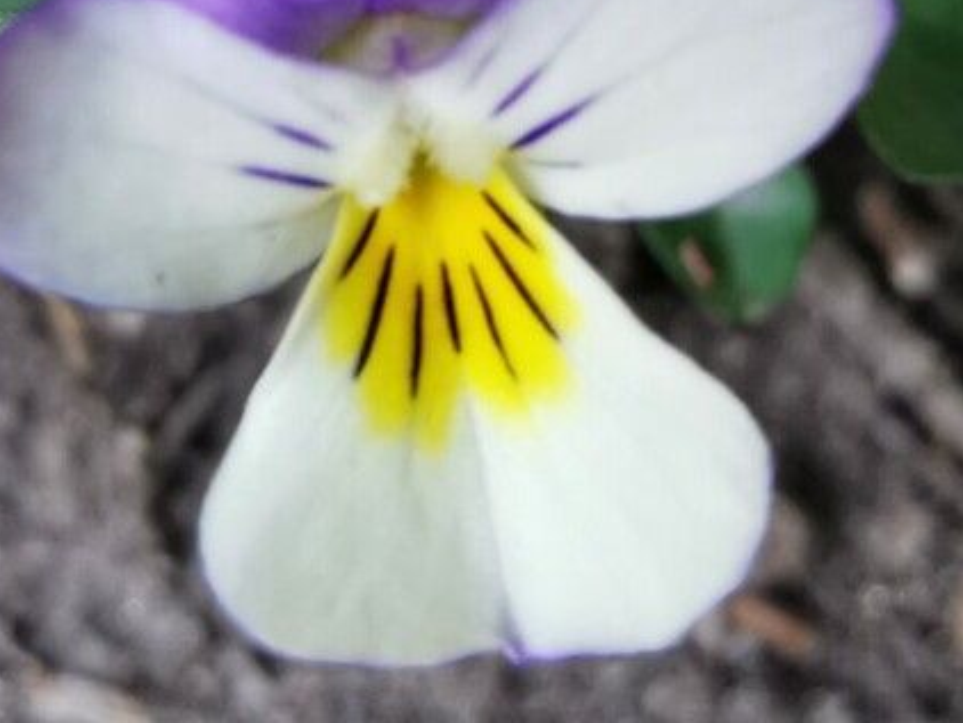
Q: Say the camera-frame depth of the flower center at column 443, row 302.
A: Roughly 7.4 cm
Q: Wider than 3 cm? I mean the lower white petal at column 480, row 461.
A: No
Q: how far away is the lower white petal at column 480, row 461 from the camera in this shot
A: Roughly 7.4 cm
